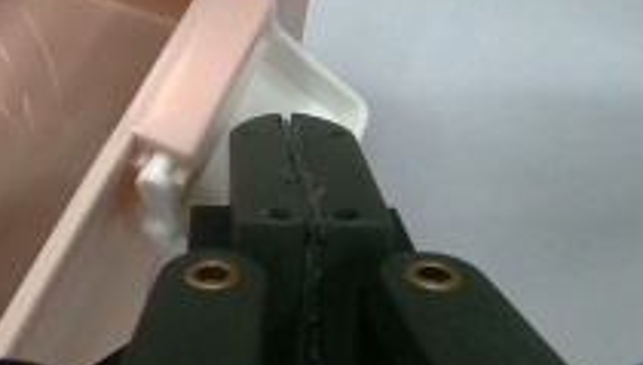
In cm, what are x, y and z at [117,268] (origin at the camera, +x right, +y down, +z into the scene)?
(-3.0, 1.3, 9.6)

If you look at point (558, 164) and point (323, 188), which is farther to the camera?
point (558, 164)

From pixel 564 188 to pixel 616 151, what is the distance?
0.028m

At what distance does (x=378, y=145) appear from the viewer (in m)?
0.246

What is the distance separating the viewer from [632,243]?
23.9 centimetres

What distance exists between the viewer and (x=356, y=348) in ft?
0.279

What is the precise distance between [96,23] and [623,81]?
208 mm

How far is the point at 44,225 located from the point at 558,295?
0.561 feet

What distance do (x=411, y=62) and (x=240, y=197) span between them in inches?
7.59

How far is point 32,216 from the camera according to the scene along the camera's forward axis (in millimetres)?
214

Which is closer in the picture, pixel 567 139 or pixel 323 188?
pixel 323 188

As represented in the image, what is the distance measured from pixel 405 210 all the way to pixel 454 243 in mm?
20

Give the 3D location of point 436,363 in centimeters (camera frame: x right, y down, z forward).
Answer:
(1.0, 1.6, 6.2)

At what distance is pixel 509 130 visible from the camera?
25.6 centimetres

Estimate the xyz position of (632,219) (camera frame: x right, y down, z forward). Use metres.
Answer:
(0.107, 0.013, 0.244)

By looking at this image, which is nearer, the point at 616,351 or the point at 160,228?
the point at 160,228

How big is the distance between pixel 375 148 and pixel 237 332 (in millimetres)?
186

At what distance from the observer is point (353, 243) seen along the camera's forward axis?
84 mm

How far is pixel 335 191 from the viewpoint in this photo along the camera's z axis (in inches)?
3.54

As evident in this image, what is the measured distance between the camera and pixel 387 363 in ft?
0.251

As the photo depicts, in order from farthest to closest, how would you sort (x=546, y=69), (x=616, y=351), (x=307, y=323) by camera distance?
(x=546, y=69), (x=616, y=351), (x=307, y=323)

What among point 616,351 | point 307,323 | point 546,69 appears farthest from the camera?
point 546,69

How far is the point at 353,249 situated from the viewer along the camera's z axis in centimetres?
8.4
